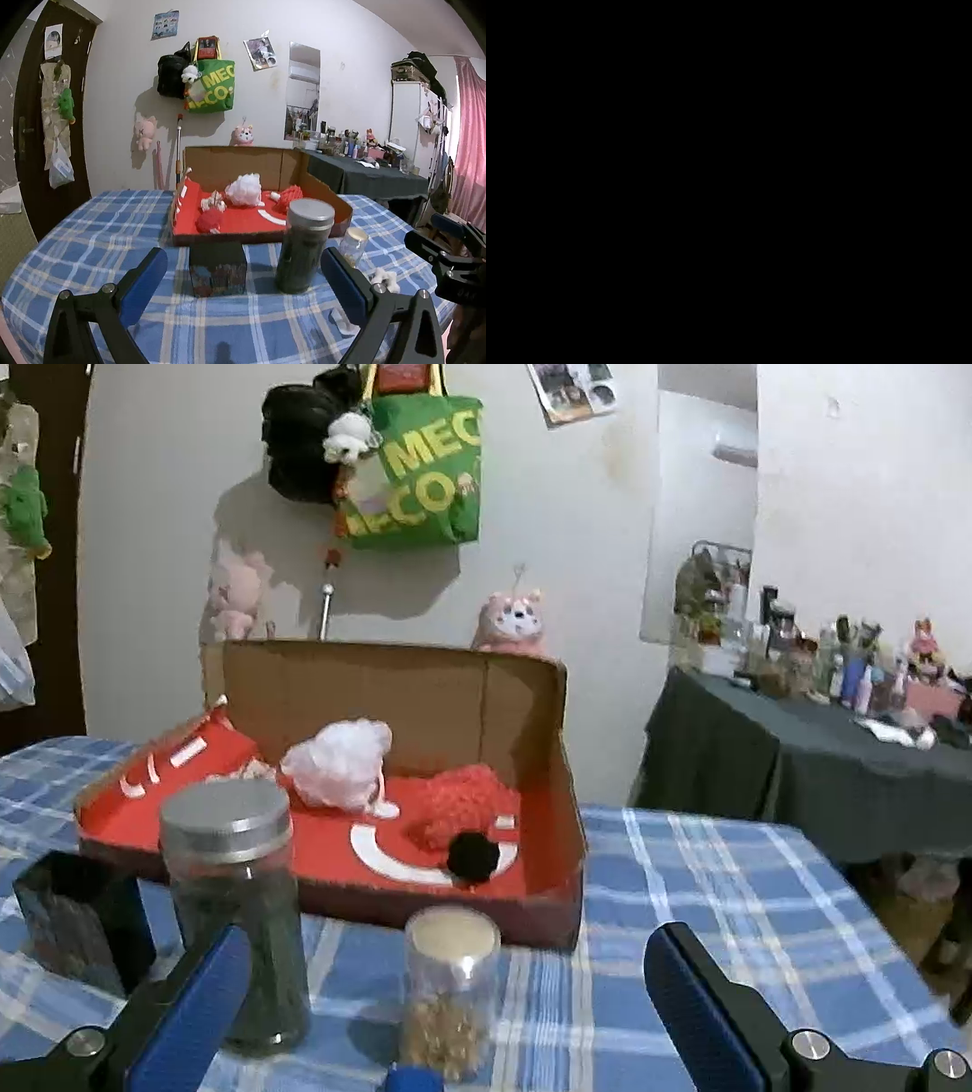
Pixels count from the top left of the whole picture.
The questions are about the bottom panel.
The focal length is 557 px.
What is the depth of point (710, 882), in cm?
41.4
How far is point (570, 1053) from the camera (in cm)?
25.1
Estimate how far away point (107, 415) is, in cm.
127.0
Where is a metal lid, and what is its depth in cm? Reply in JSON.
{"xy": [228, 821], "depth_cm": 19.9}
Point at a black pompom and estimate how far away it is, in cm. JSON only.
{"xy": [476, 857], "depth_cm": 39.2}
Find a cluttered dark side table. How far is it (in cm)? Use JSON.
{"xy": [854, 761], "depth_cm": 72.2}
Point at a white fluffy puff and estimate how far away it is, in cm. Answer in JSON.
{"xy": [336, 753], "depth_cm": 45.9}
